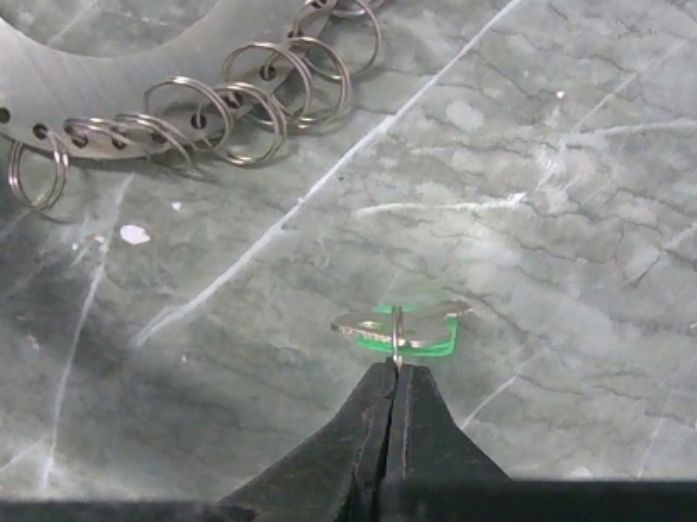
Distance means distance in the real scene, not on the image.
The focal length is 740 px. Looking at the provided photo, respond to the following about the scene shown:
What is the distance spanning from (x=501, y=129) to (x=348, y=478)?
0.13 m

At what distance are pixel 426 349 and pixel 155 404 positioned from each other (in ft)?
0.27

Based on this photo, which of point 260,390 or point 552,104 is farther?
point 260,390

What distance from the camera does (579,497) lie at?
0.106 feet

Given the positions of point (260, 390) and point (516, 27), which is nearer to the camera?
point (516, 27)

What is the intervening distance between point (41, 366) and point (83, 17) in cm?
10.1

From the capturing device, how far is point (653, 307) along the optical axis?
0.625ft

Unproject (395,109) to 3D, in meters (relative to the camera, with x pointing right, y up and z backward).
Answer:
(0.013, 0.040, -0.197)

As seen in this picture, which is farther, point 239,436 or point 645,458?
point 239,436

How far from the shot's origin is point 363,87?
0.651 ft

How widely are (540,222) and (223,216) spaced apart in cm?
8.8

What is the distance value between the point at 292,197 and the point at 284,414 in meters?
0.06

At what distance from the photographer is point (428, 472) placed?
0.09 meters

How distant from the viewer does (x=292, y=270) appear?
209 millimetres

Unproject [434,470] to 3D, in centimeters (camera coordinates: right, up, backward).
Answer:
(1.0, -2.5, -8.6)

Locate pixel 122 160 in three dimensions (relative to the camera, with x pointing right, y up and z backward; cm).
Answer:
(-6.2, 2.8, -21.4)

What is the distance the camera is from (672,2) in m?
0.18

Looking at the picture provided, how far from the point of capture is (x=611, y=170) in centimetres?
18.8

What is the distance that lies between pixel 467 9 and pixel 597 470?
0.13 meters

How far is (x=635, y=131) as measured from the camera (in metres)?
0.19

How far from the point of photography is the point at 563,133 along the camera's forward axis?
190 mm
